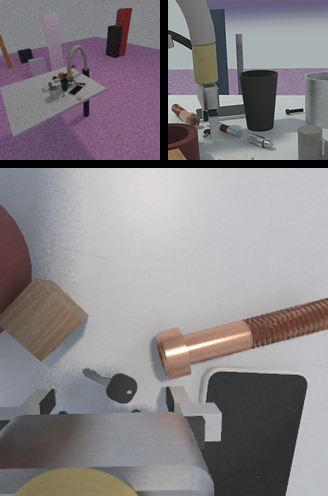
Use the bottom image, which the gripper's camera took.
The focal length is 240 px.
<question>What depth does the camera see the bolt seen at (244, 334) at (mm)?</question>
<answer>I'd estimate 150 millimeters.</answer>
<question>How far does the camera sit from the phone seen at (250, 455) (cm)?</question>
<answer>I'd estimate 18.5 centimeters.</answer>
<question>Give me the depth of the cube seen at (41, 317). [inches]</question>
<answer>Its depth is about 4.8 inches.</answer>
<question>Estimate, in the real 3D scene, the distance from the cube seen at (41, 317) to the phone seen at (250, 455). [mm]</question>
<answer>That's roughly 172 millimeters.</answer>
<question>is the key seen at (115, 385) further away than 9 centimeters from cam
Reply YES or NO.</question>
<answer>YES</answer>
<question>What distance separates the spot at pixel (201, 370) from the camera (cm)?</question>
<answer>It's 17.6 centimeters away.</answer>
